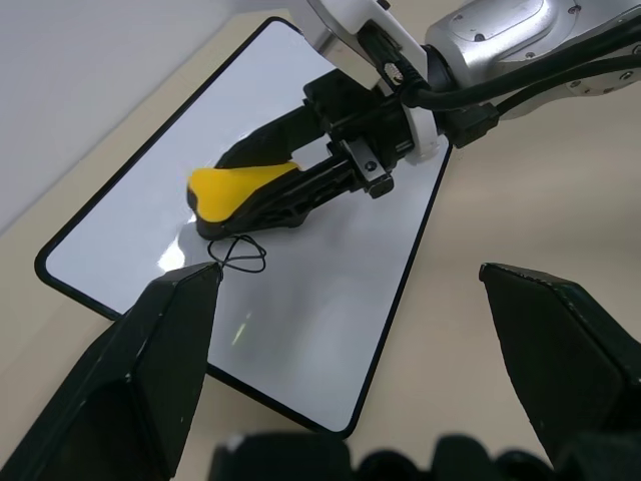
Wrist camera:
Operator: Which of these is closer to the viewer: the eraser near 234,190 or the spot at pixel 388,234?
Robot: The eraser near 234,190 is closer to the camera.
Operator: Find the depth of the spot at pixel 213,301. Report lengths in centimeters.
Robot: Around 10.2 cm.
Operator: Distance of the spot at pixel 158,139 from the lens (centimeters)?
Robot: Around 24.5 cm.
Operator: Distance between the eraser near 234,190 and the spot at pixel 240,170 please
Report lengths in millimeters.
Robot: Estimated: 13 mm.
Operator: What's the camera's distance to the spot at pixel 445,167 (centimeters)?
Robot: 33.7 cm from the camera.
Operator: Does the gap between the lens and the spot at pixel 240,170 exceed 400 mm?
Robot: no
